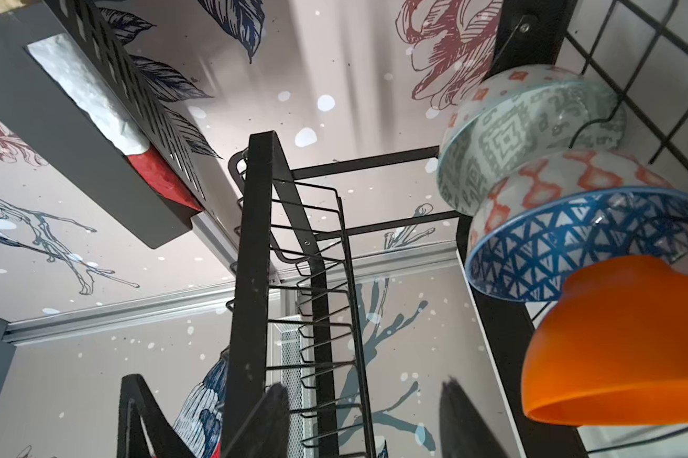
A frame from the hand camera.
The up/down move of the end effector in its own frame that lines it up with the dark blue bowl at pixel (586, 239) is 4.2 cm down.
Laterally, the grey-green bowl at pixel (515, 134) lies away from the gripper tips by 11.7 cm right.
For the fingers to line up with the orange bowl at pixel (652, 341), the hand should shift 10.4 cm right.
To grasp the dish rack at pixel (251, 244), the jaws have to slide left.
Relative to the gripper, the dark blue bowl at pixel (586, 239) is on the right.
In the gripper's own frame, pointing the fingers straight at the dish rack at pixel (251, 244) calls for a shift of 6.1 cm left and 2.3 cm down.
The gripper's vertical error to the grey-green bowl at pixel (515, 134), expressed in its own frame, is 0.9 cm up.
